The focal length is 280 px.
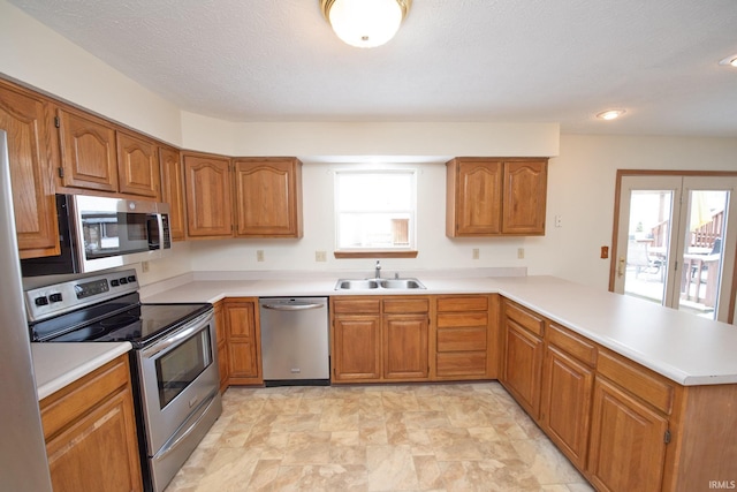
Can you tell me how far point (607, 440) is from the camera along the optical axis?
1.38 meters

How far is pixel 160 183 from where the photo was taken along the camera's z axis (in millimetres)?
2164

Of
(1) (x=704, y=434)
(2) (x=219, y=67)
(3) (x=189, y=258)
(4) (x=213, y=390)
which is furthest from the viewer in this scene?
(3) (x=189, y=258)

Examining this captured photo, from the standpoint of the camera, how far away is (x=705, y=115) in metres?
2.42

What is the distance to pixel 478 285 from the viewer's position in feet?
8.52

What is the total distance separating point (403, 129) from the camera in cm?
261

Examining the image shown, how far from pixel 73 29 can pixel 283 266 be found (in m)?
2.12

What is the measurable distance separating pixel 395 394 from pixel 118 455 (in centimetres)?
180

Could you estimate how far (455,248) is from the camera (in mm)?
2994

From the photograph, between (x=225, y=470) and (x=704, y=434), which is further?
(x=225, y=470)

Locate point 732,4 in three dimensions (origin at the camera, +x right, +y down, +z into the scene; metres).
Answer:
(1.55, -1.03, 1.19)

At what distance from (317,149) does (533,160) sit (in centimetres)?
205

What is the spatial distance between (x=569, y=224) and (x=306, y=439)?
3208 millimetres

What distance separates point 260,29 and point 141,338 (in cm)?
165

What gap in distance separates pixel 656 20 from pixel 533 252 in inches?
82.6

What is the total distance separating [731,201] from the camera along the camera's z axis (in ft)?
10.2

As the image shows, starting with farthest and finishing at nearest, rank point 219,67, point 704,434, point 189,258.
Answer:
point 189,258
point 219,67
point 704,434

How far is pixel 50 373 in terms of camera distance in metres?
1.06

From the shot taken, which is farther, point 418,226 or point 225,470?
point 418,226

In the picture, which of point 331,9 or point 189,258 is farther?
point 189,258

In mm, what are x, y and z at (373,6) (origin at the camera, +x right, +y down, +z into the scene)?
(20, -934, 1088)

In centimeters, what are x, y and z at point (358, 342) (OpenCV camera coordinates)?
(-9, 86, 247)

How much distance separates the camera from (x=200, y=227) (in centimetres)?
247
